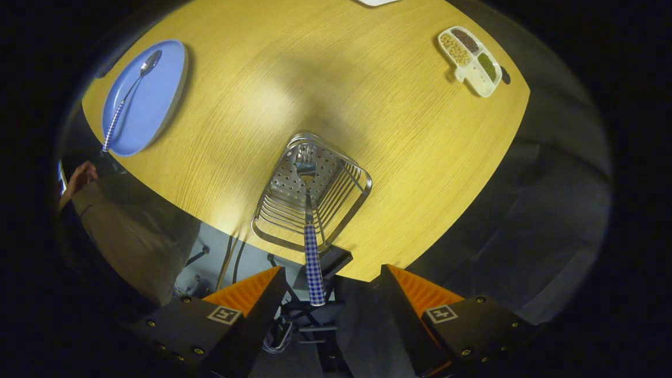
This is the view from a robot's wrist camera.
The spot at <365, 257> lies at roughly 35 cm from the camera.
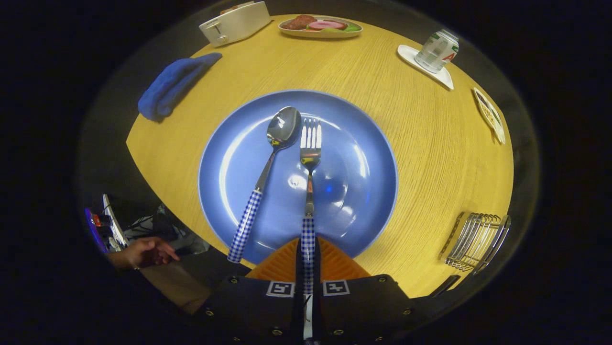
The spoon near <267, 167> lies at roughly 15 cm from the camera.
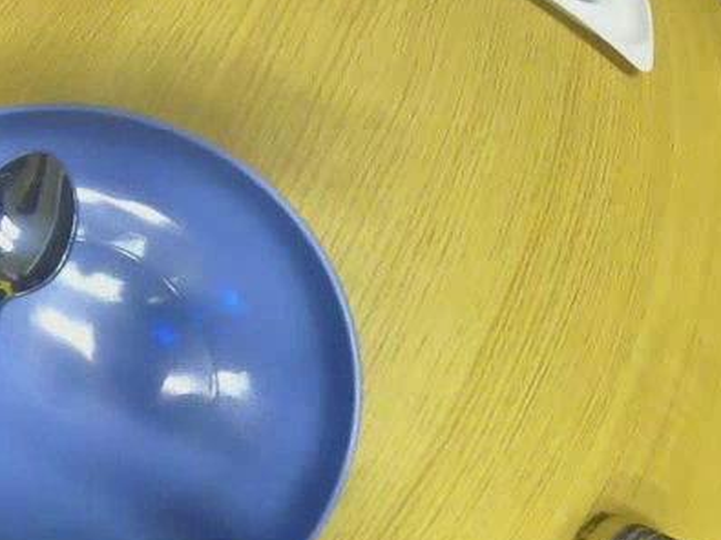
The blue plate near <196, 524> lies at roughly 18 cm from the camera.
